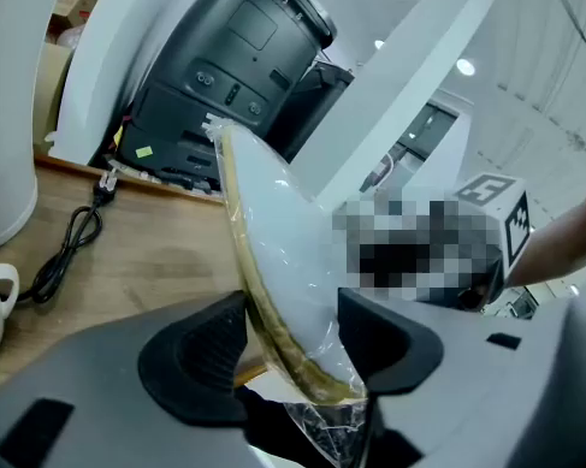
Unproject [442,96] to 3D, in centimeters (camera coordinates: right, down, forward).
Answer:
(473.8, -410.4, 367.5)

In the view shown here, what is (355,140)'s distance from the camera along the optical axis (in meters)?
0.590

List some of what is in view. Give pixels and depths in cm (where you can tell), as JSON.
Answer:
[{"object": "black machine", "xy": [234, 54], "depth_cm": 41.9}, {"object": "slippers", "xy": [273, 235]}]

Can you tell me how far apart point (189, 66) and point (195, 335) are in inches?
28.68

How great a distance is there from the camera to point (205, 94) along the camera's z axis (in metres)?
0.483

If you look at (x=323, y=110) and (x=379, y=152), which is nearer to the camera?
(x=379, y=152)

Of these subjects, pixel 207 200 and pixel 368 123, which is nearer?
pixel 207 200

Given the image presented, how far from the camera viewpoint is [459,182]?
3908 mm

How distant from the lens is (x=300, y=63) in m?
0.560

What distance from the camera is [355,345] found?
82 mm

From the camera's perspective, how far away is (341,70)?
0.763 metres

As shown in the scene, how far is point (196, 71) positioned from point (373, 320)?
749mm

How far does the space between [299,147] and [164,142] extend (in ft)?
2.281

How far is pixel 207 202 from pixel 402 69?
0.812 m

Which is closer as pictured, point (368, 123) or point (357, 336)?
point (357, 336)

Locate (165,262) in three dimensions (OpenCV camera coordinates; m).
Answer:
(-0.162, 0.041, 0.206)

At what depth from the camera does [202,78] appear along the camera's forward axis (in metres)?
0.438

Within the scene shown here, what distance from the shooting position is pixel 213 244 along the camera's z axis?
27.6 centimetres
